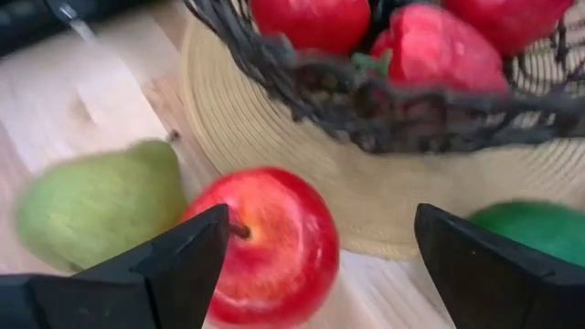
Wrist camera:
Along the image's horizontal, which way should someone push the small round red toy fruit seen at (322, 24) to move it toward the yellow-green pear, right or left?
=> left
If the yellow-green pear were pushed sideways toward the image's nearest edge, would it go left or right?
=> left
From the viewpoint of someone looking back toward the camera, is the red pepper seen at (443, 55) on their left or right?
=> left
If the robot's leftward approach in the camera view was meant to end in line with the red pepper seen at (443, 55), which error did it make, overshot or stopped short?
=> overshot
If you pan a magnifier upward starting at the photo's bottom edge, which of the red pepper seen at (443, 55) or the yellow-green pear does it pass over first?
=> the yellow-green pear
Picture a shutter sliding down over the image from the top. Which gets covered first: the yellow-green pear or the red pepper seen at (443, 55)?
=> the red pepper
